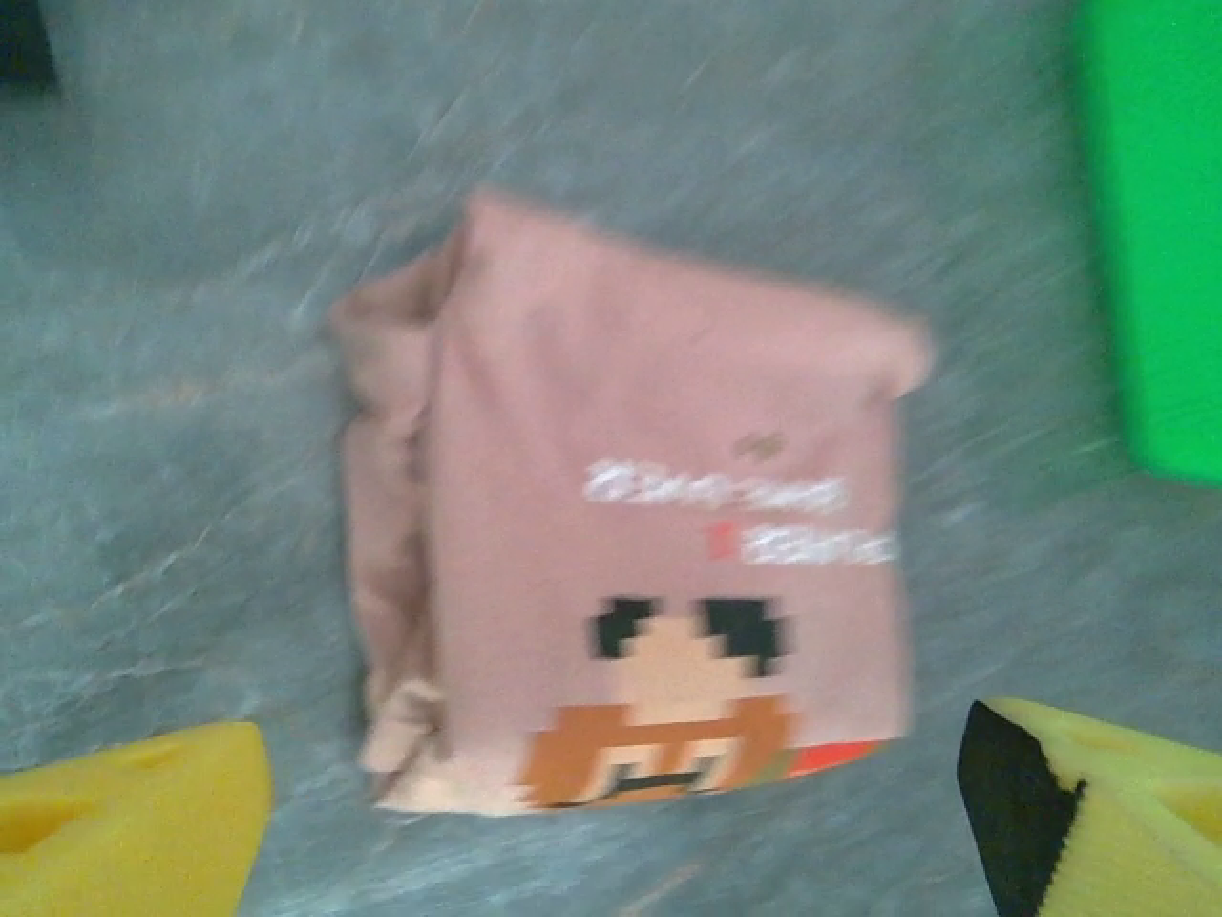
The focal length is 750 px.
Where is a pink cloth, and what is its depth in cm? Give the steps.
Pixel: (621, 449)
Endpoints: (624, 241), (661, 796)
Size in pixels = √((661 - 624)² + (796 - 241)²) = 556 px
Physical size ≈ 19.1 cm
Depth = focal length × physical size / size in pixels = 750 × 19.1 / 556 = 25.8 cm
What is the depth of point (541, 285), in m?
0.242
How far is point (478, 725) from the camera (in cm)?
21.6
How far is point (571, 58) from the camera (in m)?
0.295
